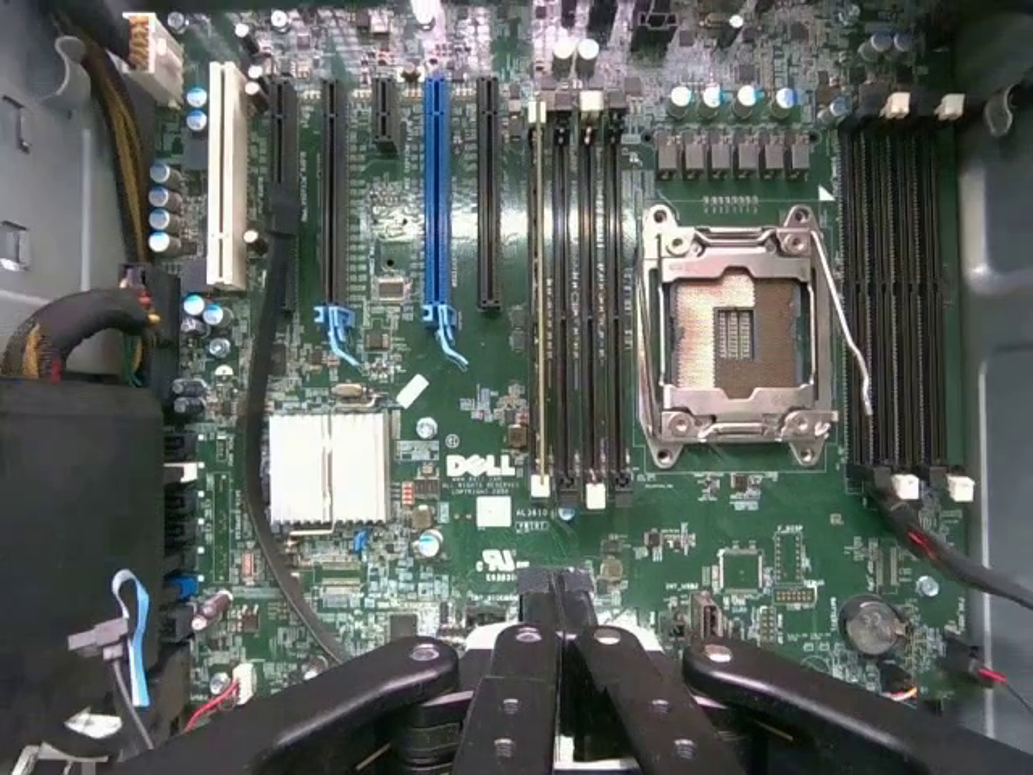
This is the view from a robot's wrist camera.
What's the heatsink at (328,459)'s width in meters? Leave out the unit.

0.045

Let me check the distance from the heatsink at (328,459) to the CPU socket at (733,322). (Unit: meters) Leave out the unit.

0.165

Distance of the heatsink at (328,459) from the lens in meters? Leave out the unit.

0.242

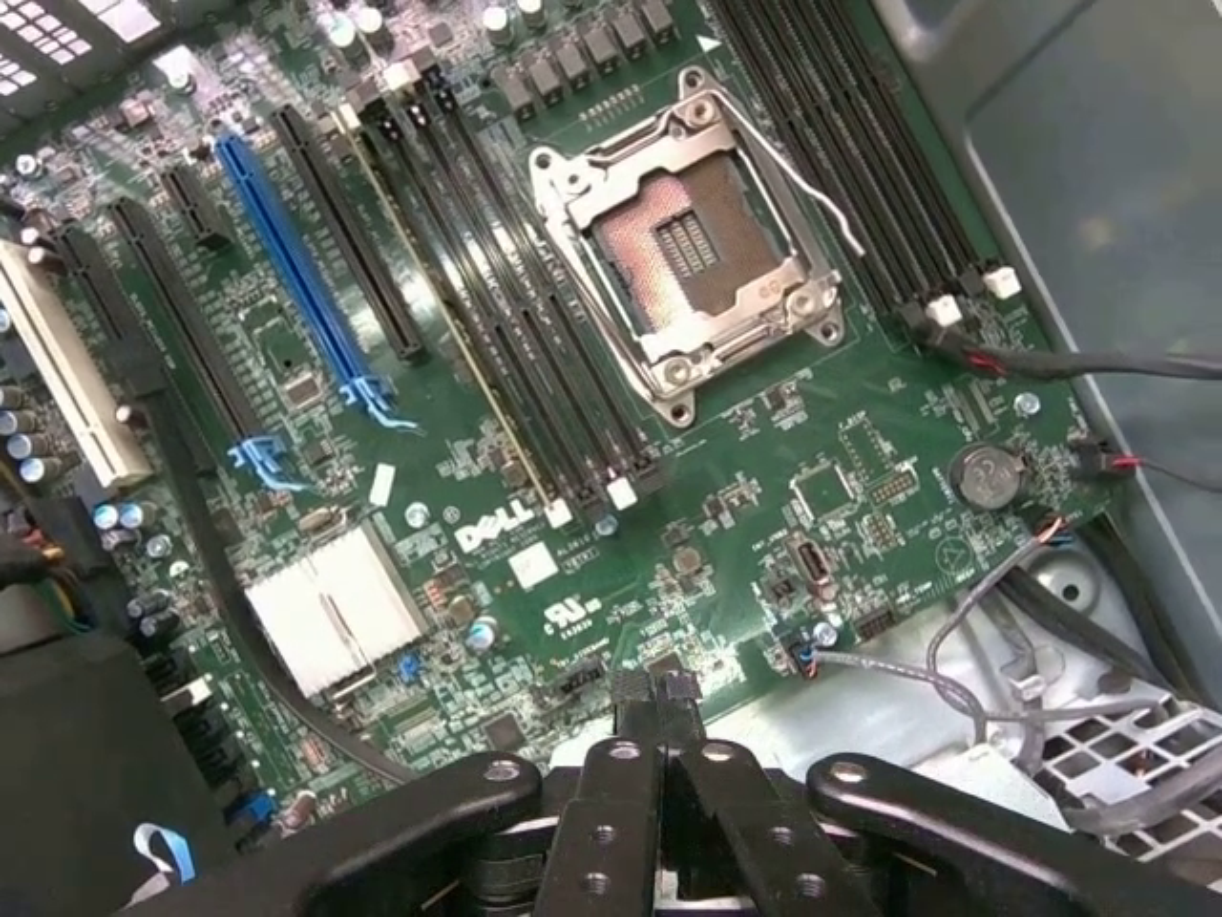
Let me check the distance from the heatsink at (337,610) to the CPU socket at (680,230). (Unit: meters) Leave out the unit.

0.166

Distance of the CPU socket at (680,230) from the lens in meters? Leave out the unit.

0.246

